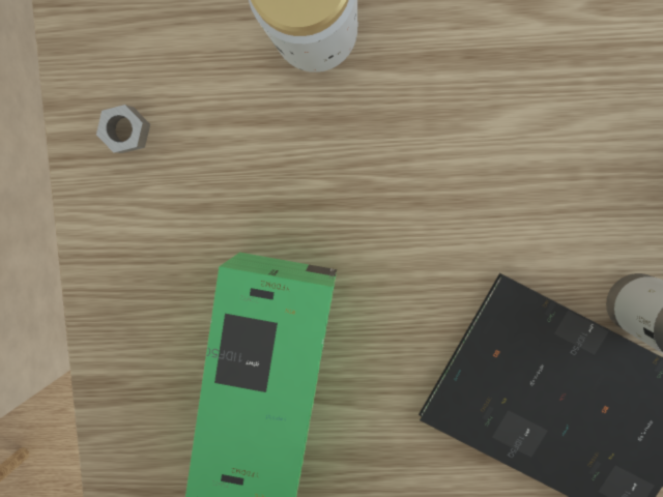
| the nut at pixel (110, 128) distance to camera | 43.7 centimeters |
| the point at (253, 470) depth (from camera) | 40.6 centimeters |
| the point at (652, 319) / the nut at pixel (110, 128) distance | 41.1 centimeters |
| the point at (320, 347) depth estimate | 39.1 centimeters |
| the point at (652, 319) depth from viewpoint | 37.7 centimeters |
